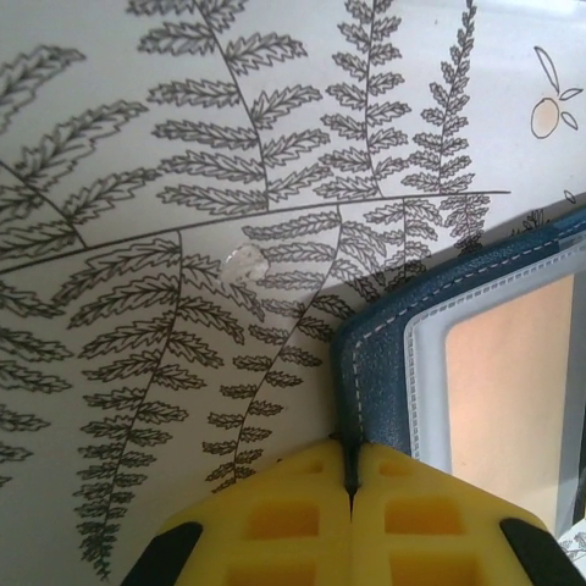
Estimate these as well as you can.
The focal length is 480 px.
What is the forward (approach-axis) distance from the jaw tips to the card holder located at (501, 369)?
15 millimeters
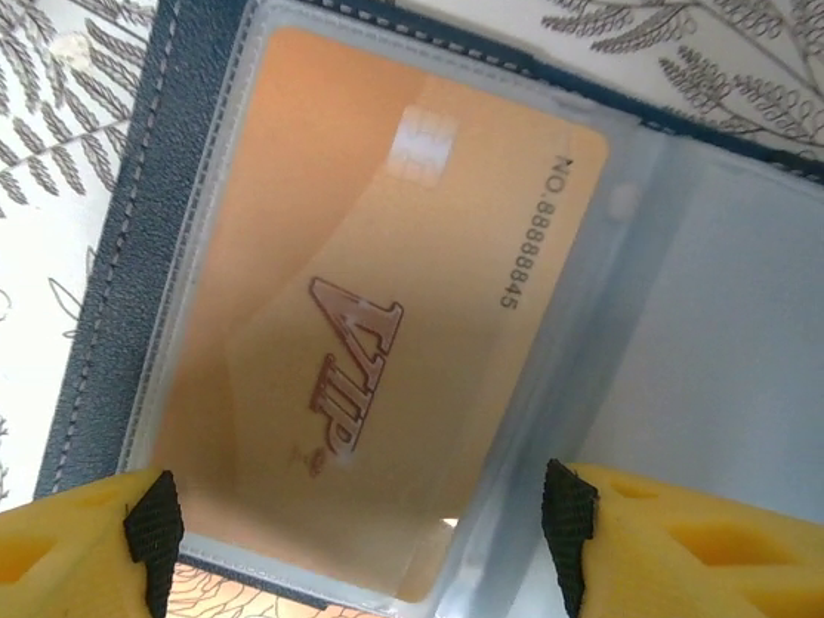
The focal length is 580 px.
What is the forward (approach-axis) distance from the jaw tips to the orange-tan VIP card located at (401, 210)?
16 millimeters
